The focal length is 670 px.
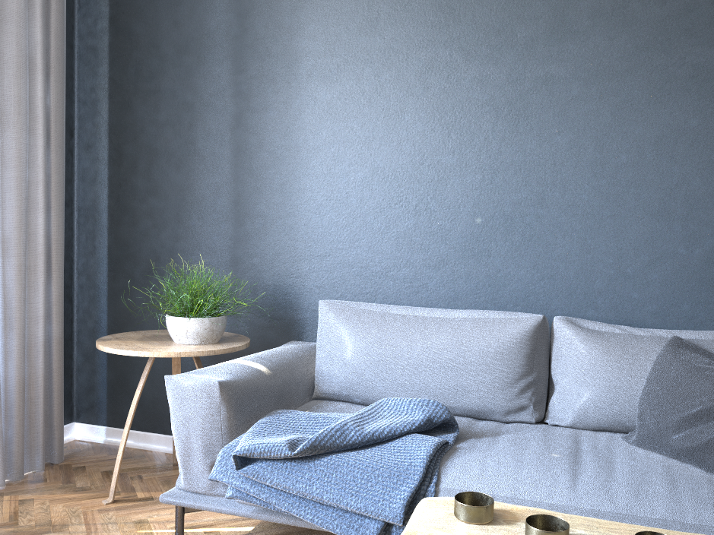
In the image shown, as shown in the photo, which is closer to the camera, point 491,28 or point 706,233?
point 706,233

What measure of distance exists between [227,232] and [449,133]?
1.08 meters

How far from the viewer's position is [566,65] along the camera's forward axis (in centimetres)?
257

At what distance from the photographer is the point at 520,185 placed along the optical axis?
8.64 feet

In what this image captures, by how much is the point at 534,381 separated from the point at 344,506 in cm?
88

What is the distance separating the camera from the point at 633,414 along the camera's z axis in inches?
84.4

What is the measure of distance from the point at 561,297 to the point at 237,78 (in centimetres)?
168

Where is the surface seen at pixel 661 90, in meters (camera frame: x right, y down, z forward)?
(1.11, -0.65, 2.46)

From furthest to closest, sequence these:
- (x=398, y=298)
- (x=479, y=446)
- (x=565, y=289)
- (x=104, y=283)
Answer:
(x=104, y=283) > (x=398, y=298) > (x=565, y=289) > (x=479, y=446)

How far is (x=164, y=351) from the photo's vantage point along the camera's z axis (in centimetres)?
244

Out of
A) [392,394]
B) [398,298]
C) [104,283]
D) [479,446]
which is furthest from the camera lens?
[104,283]

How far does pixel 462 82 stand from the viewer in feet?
8.84

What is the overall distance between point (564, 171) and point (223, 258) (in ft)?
4.98

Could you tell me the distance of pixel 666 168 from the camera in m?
2.46

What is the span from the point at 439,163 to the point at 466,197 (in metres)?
0.18

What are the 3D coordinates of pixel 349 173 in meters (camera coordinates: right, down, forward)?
(-0.03, -0.40, 2.86)

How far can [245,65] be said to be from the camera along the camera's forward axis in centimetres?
300

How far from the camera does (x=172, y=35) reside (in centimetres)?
311

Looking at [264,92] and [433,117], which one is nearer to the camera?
[433,117]

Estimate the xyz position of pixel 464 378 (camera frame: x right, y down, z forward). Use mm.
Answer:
(375, 387, 2325)

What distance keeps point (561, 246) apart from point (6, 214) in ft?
7.18

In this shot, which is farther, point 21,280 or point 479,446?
point 21,280

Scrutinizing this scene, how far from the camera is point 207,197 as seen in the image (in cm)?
308
